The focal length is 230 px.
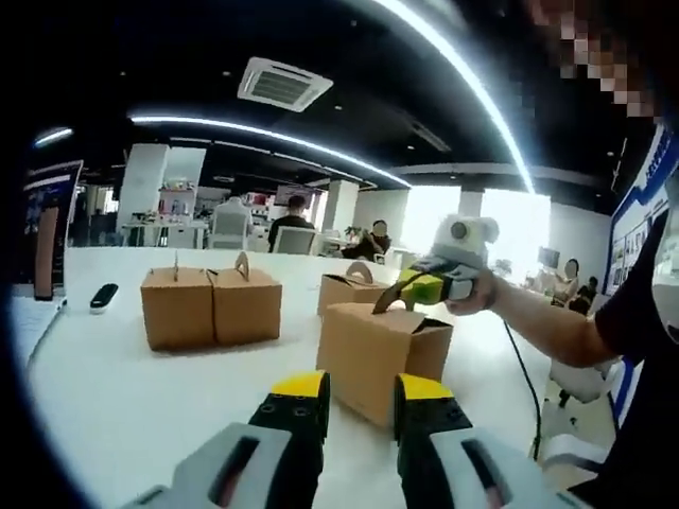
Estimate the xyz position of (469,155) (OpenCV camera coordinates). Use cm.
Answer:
(197.7, -203.8, 314.6)

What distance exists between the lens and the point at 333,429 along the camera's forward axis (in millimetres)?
164

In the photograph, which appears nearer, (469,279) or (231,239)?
(469,279)

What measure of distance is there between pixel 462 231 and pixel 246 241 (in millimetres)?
2793

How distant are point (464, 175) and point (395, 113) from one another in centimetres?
244.6

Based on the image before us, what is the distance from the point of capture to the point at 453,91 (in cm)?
169.9

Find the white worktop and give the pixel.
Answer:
[127,403]

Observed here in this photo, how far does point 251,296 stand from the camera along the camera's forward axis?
266 millimetres

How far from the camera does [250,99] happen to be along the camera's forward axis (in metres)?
1.883

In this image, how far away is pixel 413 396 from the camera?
84 millimetres

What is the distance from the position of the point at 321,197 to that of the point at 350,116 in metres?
3.229

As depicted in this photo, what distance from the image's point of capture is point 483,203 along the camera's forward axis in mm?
3891

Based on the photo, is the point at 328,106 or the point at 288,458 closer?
the point at 288,458

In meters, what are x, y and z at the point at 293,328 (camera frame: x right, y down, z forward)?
(-0.103, 0.092, 0.353)

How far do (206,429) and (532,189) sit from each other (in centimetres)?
448.8

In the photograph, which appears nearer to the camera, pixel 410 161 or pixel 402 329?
pixel 402 329

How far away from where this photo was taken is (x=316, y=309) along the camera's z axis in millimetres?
460

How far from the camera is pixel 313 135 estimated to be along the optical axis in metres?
3.429
